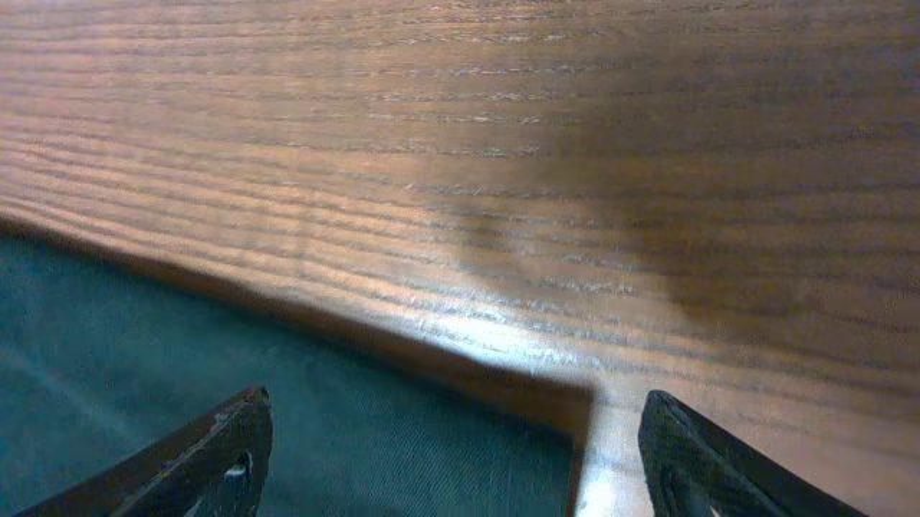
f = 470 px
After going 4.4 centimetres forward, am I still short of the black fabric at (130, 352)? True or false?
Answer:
True
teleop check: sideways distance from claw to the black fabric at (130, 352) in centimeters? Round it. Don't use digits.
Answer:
Thirteen centimetres left
